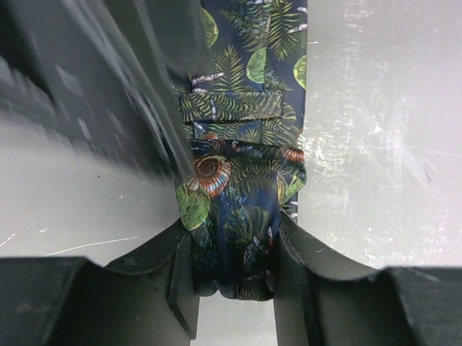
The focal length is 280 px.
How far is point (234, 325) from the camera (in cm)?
17.4
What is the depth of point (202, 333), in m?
0.18
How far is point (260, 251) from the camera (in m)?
0.11
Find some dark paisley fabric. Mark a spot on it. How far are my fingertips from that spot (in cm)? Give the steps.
Where the fingertips would meet: pixel (236, 209), depth: about 14.9 cm
Dark paisley fabric: pixel (229, 203), depth: about 11.4 cm
Ahead = object depth - fingertip depth = 11.4 - 14.9 = -3.5 cm
Right of the fingertips: about -0.3 cm
Down from the fingertips: about -0.7 cm
Distance = sqrt(ahead^2 + right^2 + down^2) = sqrt((-3.5)^2 + (-0.3)^2 + (-0.7)^2) = 3.6 cm
